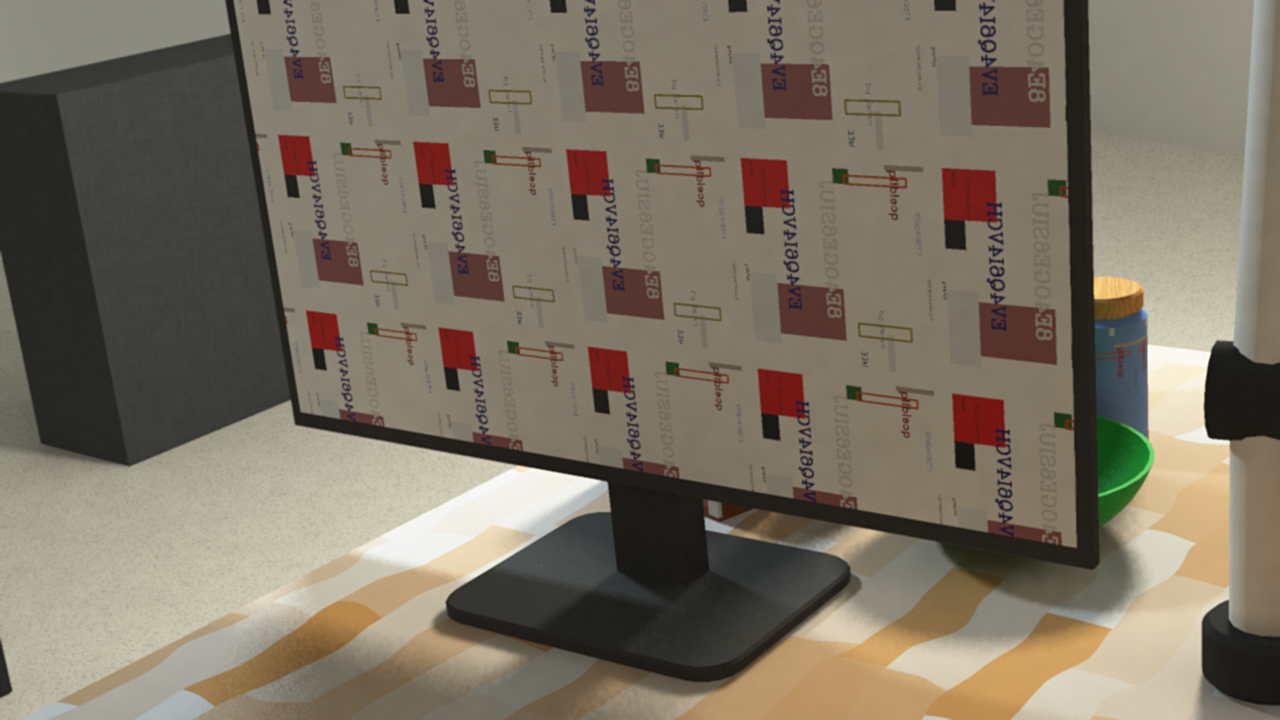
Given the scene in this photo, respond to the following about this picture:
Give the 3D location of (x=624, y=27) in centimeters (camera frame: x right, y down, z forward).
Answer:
(-0.9, -18.7, 102.8)

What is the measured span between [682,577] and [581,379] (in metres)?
0.14

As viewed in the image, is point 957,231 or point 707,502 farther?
point 707,502

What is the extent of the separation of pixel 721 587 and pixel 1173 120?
4.95m

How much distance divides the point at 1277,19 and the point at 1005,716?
1.265 ft

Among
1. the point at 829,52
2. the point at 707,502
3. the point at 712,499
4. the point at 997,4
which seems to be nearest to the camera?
the point at 997,4

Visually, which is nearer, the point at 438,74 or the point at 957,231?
the point at 957,231

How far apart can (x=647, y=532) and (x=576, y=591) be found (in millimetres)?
58

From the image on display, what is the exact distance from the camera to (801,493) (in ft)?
3.46

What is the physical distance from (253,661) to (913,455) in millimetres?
428

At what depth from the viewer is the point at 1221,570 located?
3.656 feet

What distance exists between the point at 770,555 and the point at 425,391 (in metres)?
0.25

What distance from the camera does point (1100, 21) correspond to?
19.327 ft

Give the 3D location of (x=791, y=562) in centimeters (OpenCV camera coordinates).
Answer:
(9.6, 12.9, 116.1)

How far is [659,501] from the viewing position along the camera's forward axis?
1.14 meters

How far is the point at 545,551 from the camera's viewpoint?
3.987ft

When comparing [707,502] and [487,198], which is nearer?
[487,198]

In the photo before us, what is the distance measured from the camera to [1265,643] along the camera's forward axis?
37.42 inches

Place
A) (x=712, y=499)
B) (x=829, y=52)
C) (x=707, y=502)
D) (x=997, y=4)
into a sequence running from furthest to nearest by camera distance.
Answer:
(x=707, y=502), (x=712, y=499), (x=829, y=52), (x=997, y=4)

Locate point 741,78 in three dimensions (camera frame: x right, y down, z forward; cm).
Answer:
(5.5, -15.3, 99.2)

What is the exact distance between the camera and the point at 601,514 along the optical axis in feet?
4.16

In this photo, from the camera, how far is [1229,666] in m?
0.96

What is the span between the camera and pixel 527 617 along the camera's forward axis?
1.12 meters
